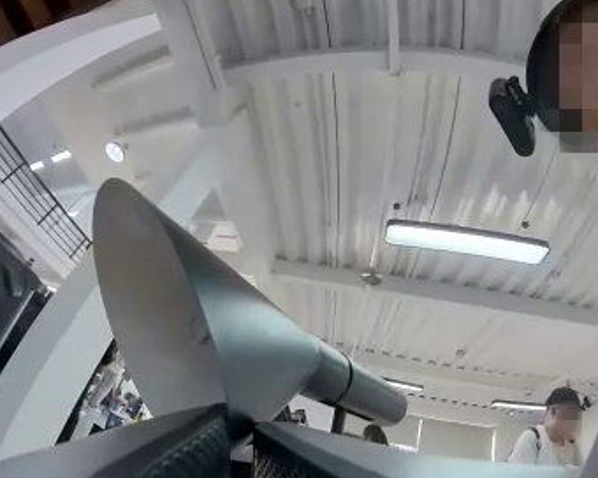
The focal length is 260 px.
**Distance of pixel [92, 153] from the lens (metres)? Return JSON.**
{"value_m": 4.689}

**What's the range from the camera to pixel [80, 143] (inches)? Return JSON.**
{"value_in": 173.6}

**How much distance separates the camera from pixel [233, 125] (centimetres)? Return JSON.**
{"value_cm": 167.9}

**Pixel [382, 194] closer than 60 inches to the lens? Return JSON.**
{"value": false}

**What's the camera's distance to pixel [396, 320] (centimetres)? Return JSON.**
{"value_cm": 321.1}

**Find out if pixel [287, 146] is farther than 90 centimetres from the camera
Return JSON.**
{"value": true}

